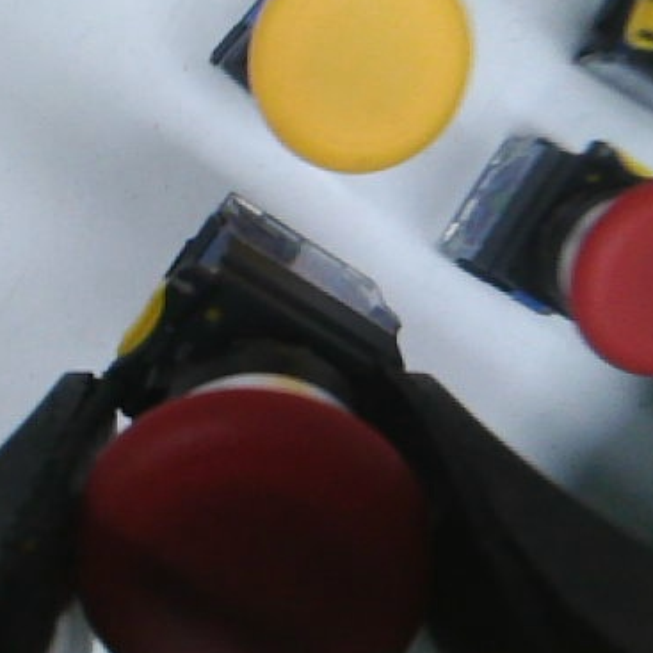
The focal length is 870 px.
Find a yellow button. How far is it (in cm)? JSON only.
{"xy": [358, 61], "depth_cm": 14.5}
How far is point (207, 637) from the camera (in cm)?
8.8
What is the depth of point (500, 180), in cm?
21.5
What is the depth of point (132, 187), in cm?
22.2
